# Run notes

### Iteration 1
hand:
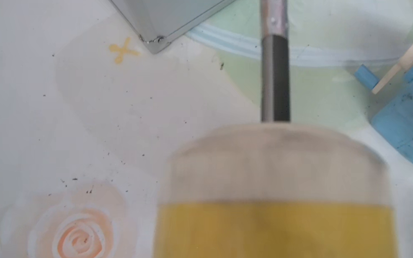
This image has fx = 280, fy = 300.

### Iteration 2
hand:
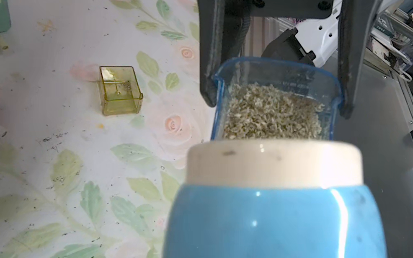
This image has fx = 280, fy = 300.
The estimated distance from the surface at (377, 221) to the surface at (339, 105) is 5.6 centimetres.
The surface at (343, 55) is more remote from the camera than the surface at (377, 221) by 4.5 centimetres.
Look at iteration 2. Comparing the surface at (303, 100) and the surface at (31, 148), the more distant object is the surface at (31, 148).
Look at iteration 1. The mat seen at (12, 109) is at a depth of 24.1 centimetres.
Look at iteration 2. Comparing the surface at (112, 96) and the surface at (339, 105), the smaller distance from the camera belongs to the surface at (339, 105).
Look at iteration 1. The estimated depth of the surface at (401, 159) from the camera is 19.5 centimetres.
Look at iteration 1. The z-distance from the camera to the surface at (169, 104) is 23.0 centimetres.
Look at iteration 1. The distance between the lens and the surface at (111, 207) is 21.1 centimetres.
